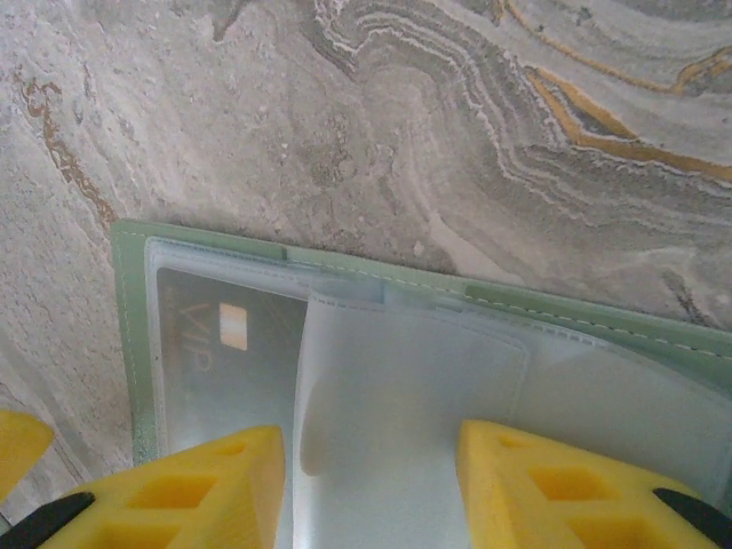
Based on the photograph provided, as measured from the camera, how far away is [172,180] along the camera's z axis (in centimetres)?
12.6

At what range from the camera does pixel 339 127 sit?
0.324 ft

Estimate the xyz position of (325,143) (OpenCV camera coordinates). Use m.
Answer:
(-0.010, -0.030, 0.101)

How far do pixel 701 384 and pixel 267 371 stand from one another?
0.295 feet

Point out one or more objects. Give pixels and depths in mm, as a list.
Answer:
- marble table [344, 113]: 97 mm

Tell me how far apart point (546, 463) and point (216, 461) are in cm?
5.4

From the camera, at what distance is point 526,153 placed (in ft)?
0.268

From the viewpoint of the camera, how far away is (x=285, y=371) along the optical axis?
11.0cm

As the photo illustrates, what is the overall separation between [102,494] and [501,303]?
7.4 centimetres

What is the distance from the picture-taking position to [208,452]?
0.078 metres

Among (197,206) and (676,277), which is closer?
(676,277)

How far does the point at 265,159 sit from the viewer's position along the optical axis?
0.359 ft

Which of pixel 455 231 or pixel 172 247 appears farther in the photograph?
pixel 172 247

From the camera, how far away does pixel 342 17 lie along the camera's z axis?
0.307ft

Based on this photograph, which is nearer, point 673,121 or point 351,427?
point 673,121

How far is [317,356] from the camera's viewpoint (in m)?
0.104

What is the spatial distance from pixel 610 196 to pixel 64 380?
19.7cm

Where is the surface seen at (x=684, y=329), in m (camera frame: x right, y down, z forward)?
(0.054, 0.009, 0.075)
